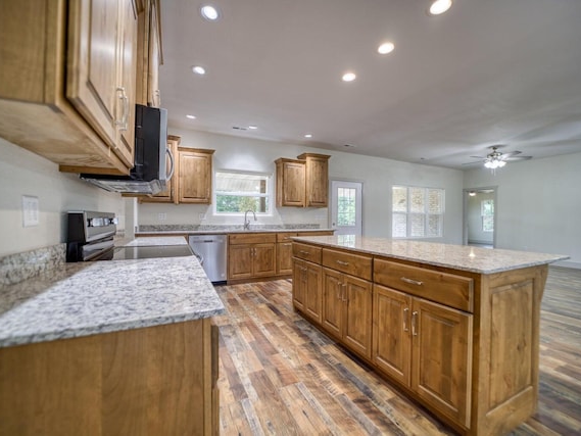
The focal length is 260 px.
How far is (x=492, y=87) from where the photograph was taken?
113 inches

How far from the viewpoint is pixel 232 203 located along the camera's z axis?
5005 millimetres

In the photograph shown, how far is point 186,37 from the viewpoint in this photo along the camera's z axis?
86.6 inches

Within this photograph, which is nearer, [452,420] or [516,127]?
[452,420]

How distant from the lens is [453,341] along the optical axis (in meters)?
1.33

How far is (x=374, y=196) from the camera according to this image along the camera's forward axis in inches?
254

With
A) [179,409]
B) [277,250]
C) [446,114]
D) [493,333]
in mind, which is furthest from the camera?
[277,250]

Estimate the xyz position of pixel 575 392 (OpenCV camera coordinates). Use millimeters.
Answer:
(1863, 1140, 1649)

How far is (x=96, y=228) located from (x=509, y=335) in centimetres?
246

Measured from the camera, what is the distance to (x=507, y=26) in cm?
193

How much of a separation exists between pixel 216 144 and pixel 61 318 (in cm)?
456

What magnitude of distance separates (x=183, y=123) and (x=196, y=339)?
430cm

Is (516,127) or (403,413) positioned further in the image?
(516,127)

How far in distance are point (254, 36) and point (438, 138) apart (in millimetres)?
4003

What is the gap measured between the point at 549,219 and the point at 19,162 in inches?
344

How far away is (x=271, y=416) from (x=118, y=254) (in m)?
1.33

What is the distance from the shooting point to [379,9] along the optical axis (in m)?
1.83

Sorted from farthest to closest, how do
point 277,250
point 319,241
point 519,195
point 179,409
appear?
point 519,195 > point 277,250 > point 319,241 > point 179,409

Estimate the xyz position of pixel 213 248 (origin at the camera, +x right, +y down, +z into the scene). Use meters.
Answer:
(-1.21, 0.49, 4.20)

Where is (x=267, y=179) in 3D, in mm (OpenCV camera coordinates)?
(-462, -779, 5255)

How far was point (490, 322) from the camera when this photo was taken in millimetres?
1267

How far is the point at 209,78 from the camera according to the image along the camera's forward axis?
9.33ft

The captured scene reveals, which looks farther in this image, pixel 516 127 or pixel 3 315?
pixel 516 127
